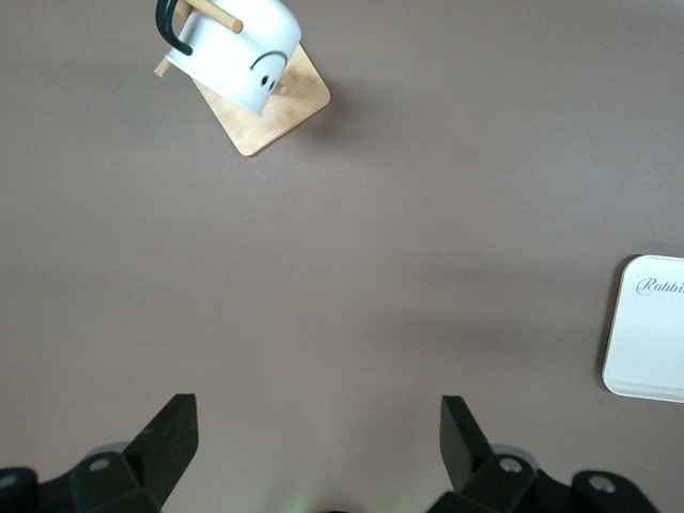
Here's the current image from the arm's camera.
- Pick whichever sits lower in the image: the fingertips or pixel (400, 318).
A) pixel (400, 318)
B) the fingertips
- B)
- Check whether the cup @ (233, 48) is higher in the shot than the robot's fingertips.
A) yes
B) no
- A)
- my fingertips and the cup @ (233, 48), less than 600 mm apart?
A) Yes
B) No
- A)
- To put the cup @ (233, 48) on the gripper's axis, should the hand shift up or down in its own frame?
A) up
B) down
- A)
